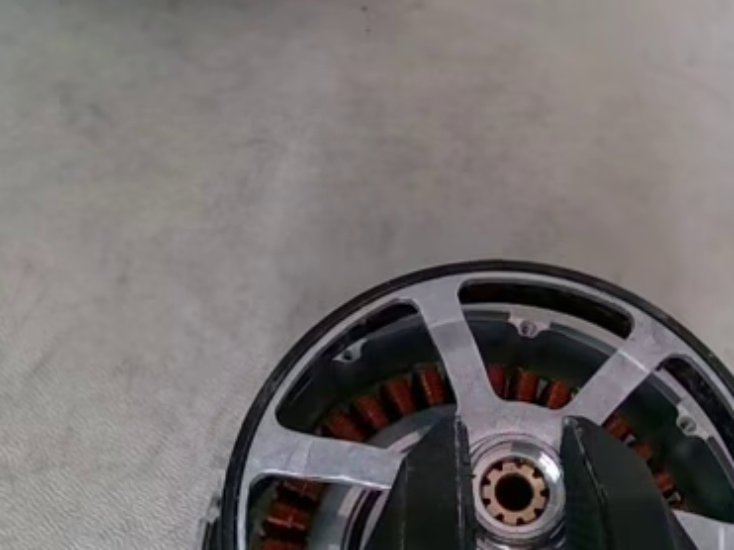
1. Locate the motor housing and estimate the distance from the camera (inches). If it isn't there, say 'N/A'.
(279, 549), 4.1 inches
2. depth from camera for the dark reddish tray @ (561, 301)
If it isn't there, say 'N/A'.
N/A
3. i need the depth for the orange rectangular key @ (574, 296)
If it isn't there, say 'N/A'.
N/A
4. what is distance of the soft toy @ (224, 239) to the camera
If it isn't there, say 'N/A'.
N/A
